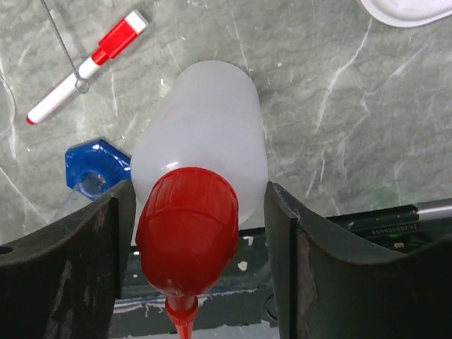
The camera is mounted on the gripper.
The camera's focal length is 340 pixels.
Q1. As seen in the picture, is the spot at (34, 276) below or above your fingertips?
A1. below

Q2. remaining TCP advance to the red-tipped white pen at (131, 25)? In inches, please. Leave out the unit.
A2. 3.9

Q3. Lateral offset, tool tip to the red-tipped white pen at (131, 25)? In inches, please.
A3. left: 1.7

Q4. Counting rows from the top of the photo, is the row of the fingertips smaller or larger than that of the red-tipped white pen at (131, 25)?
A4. larger

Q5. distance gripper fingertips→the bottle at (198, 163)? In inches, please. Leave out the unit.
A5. 1.0

